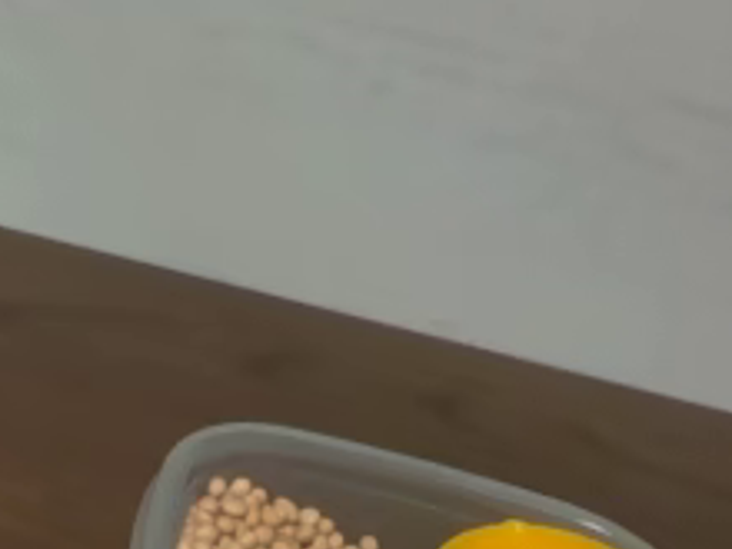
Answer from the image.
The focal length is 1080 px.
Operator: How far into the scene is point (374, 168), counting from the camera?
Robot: 58.8 centimeters
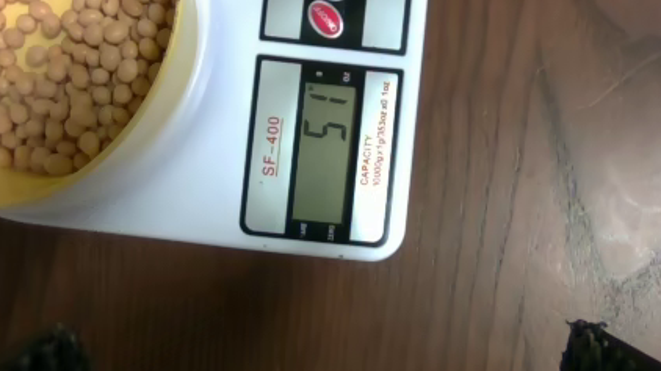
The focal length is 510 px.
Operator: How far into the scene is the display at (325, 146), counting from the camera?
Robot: 19.5 centimeters
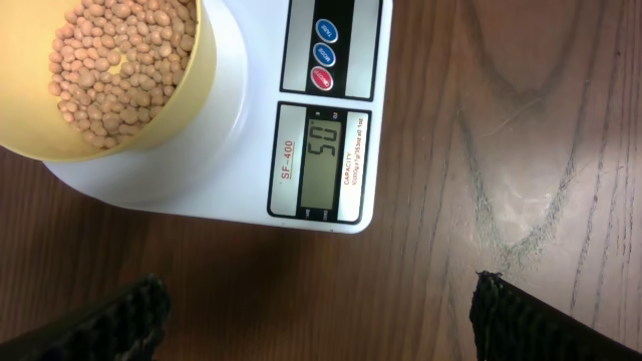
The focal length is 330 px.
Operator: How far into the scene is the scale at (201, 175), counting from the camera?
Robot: 19.2 centimeters
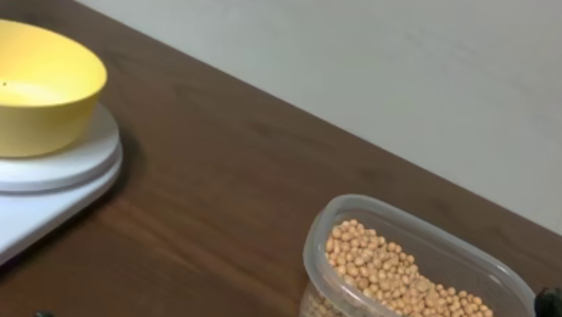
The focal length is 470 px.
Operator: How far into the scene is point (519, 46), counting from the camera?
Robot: 51.7 centimeters
